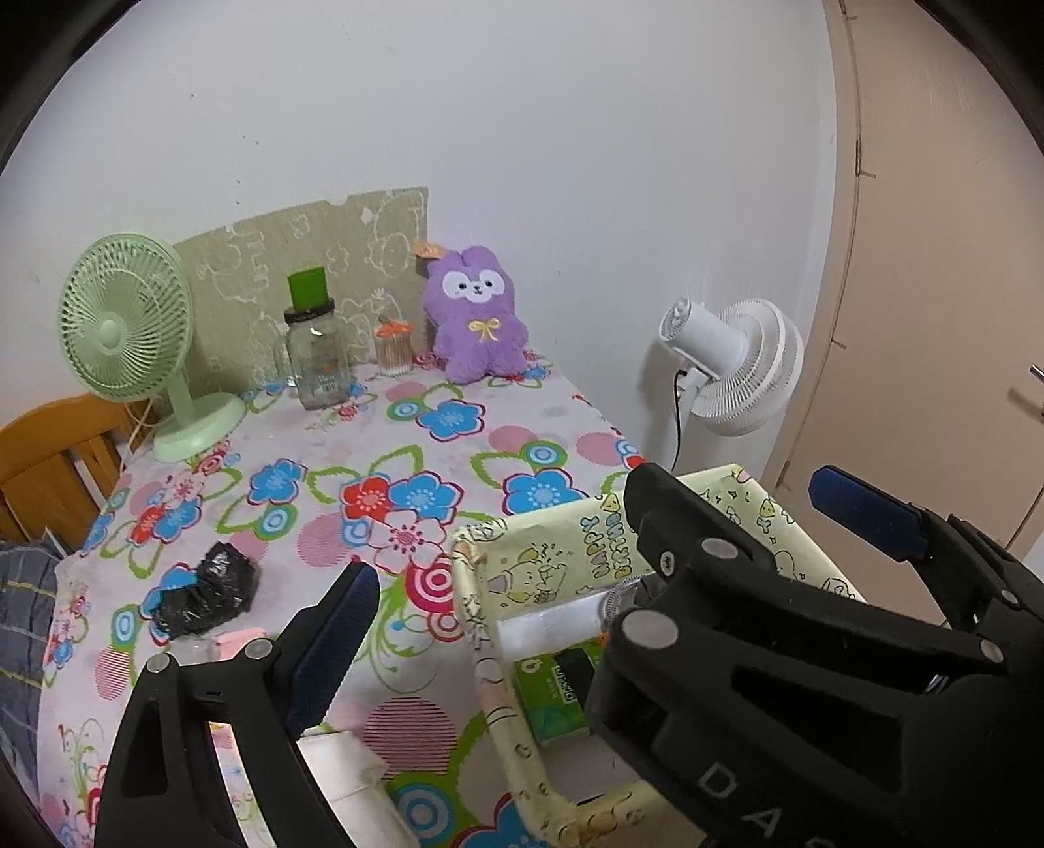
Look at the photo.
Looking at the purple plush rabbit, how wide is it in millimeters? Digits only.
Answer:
116
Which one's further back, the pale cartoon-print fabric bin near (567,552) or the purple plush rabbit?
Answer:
purple plush rabbit
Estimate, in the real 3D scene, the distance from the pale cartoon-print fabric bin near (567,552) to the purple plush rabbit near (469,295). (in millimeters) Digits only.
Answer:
424
